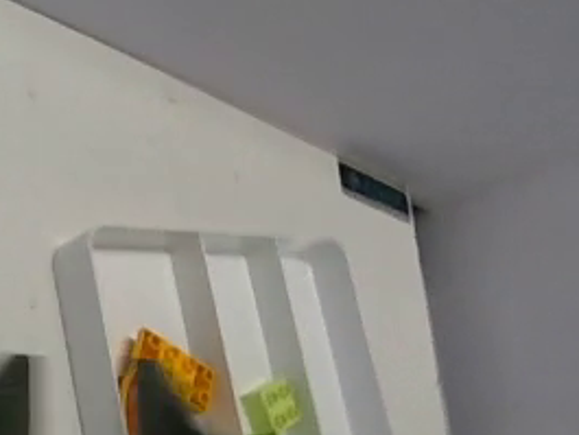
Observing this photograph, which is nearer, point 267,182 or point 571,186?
point 267,182

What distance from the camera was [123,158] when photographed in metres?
0.59

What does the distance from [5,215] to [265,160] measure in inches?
10.75

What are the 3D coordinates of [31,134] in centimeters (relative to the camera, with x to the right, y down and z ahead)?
(-16.4, -5.4, 53.2)

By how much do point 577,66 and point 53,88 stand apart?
0.41 metres

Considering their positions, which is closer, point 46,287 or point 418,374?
point 46,287

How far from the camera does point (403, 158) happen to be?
84.4 cm

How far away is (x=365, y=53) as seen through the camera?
680mm

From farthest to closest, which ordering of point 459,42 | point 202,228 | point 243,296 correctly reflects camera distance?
point 459,42 > point 243,296 > point 202,228

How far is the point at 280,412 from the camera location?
1.952 feet

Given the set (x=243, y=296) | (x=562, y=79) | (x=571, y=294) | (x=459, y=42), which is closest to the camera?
(x=243, y=296)

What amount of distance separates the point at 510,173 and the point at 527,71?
0.18 metres

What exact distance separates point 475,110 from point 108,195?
1.160 feet

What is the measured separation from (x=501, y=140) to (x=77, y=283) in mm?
473

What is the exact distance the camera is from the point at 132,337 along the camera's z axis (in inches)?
21.21

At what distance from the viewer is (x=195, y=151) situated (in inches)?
25.81

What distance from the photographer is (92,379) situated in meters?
0.48

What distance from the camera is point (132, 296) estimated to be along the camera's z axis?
55.1 centimetres

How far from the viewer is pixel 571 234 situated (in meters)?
0.84

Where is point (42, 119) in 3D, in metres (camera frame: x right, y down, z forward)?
(-0.159, -0.064, 0.544)

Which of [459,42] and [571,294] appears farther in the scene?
[571,294]

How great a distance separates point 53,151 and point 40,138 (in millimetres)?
12

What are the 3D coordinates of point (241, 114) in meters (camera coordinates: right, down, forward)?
(-0.041, -0.083, 0.716)
